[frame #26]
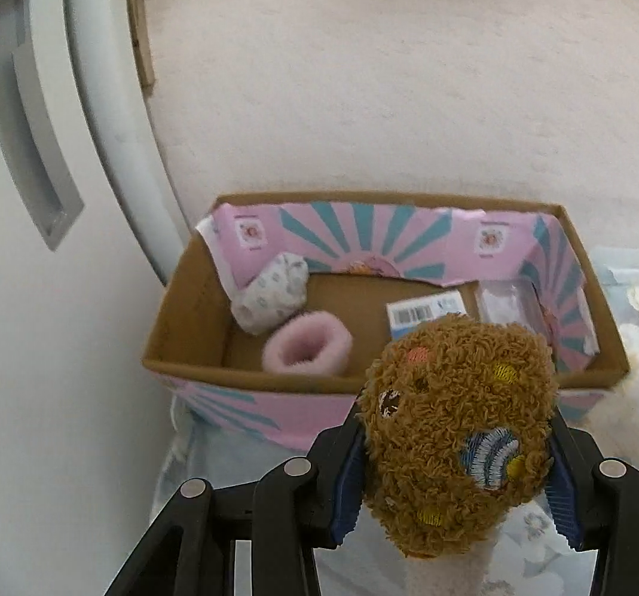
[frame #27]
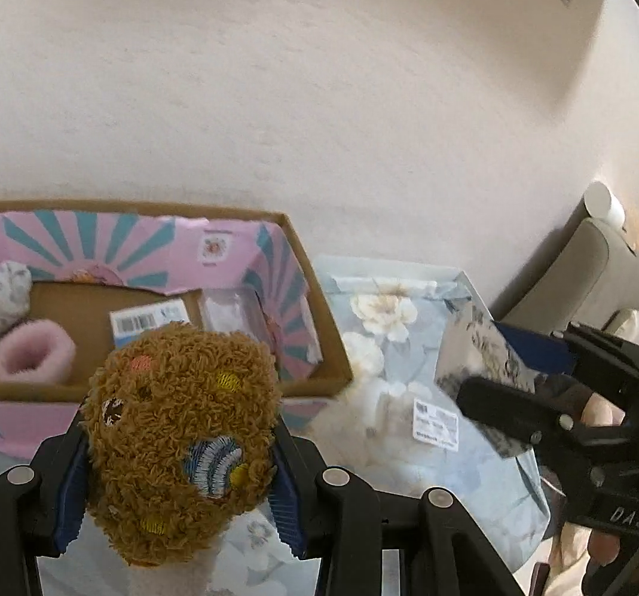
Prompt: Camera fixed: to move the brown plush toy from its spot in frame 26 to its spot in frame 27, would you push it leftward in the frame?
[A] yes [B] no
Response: [A] yes

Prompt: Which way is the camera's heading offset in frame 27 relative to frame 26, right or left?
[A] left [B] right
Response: [B] right

